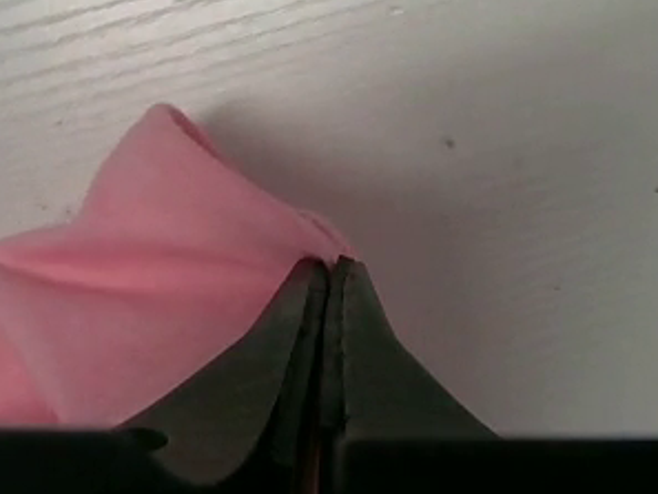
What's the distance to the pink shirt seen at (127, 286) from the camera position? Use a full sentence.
The range from the camera to the pink shirt seen at (127, 286) is 19.7 cm.
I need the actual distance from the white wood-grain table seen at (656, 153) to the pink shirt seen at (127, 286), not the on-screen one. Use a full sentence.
The 3D distance between the white wood-grain table seen at (656, 153) and the pink shirt seen at (127, 286) comes to 12.4 cm.
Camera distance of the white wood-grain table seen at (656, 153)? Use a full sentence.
From where the picture was taken, the white wood-grain table seen at (656, 153) is about 19.6 cm away.
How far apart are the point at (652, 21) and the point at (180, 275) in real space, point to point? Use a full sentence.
The Euclidean distance from the point at (652, 21) to the point at (180, 275) measures 12.0 cm.
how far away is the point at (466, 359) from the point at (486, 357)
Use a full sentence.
The direct distance between the point at (486, 357) and the point at (466, 359) works out to 0.5 cm.
